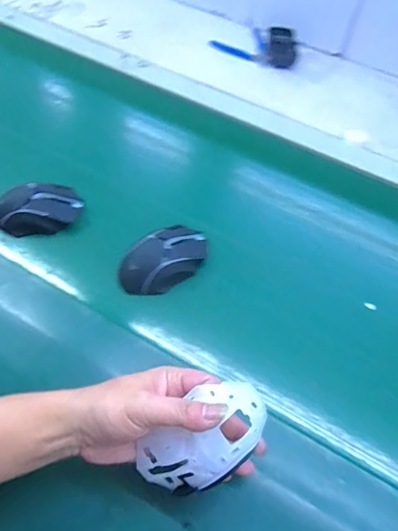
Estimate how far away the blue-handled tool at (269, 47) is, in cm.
80.8
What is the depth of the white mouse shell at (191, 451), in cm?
33.7
